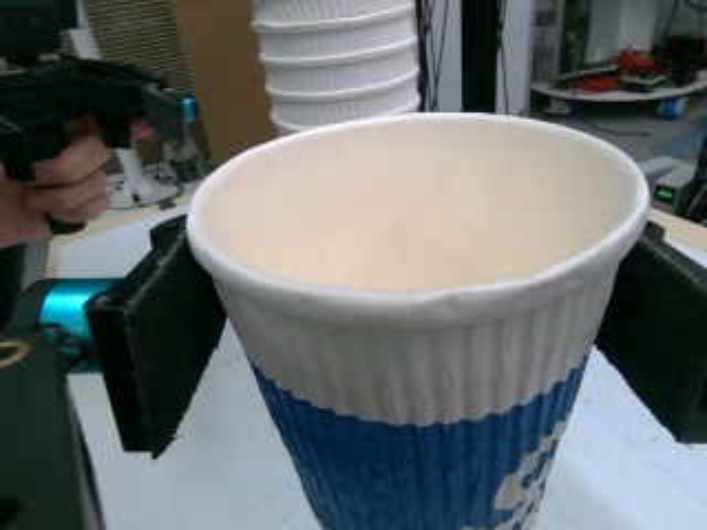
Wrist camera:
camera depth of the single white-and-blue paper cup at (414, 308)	0.06 meters
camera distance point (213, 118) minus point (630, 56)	-0.75 meters
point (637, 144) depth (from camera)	2.31 meters
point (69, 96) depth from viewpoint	0.28 meters
